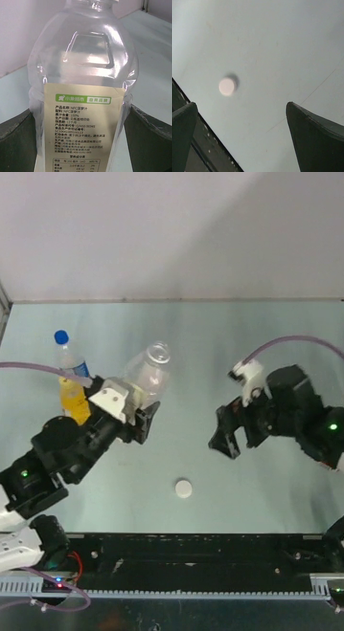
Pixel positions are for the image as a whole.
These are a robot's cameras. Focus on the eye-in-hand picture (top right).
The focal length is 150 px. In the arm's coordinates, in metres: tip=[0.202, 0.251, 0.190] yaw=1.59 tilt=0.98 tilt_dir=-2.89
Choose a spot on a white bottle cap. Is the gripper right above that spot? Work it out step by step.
White bottle cap: pixel (227, 86)
Where the gripper would land: (270, 99)
Error right in the picture ≈ -0.097 m
Error up in the picture ≈ 0.029 m
Picture right, in the arm's axes = (cos(yaw), sin(yaw)) = (cos(1.59), sin(1.59)) = (-0.019, 1.000)
Picture up, in the arm's axes = (-sin(yaw), cos(yaw)) = (-1.000, -0.019)
Move = error right × picture right + error up × picture up = -0.097 × (-0.019, 1.000) + 0.029 × (-1.000, -0.019) = (-0.027, -0.098) m
Target = tip + move = (0.202, 0.251) + (-0.027, -0.098) = (0.175, 0.153) m
Length of the move = √((-0.027)² + (-0.098)²) = 0.102 m
Lined up (within 0.02 m)? 0.102 ≥ 0.02, so no
